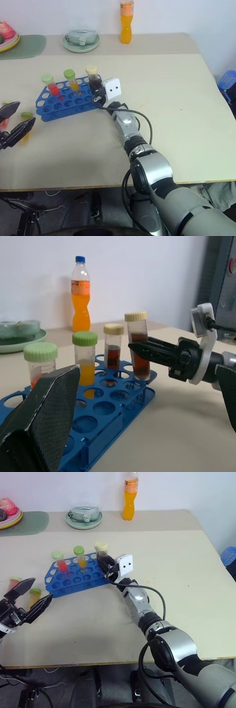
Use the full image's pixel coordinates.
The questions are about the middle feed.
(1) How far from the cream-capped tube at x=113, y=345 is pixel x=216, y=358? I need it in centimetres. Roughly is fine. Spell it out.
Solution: Sixteen centimetres.
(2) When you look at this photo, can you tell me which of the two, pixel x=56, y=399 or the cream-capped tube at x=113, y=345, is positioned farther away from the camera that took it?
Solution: The cream-capped tube at x=113, y=345.
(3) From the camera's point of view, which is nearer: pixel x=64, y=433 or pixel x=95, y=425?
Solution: Pixel x=64, y=433.
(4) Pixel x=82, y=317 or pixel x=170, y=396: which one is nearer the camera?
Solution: Pixel x=170, y=396.
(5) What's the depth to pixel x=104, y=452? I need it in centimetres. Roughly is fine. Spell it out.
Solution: Twenty-three centimetres.
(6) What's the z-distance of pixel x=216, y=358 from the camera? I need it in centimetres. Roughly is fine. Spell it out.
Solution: Twenty-seven centimetres.
